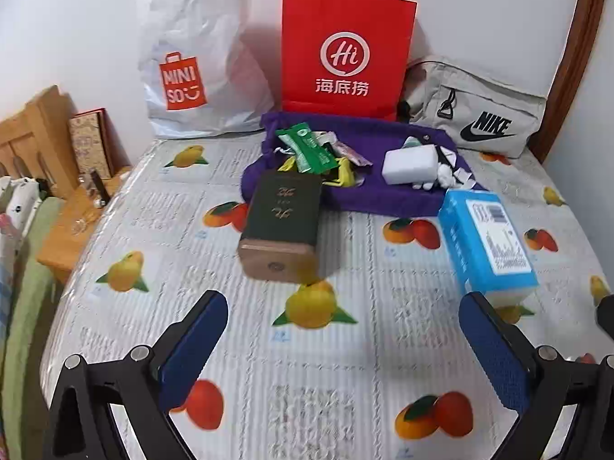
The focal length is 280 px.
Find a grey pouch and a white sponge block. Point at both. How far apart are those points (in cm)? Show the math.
Grey pouch: pixel (485, 112), depth ≈ 49.4 cm
White sponge block: pixel (417, 163), depth ≈ 39.7 cm
Difference in the image plane ≈ 22.7 cm
Depth difference = 49.4 - 39.7 = 9.7 cm
Straight-line distance = √(difference in the image plane² + depth difference²) = √(22.7² + 9.7²) = 24.7 cm
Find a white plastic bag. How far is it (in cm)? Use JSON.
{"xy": [205, 86], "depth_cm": 37.8}
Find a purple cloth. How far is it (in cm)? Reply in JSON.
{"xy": [371, 137], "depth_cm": 52.5}
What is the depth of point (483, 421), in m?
0.204
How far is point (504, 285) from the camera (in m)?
0.265
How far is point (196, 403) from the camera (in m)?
0.195
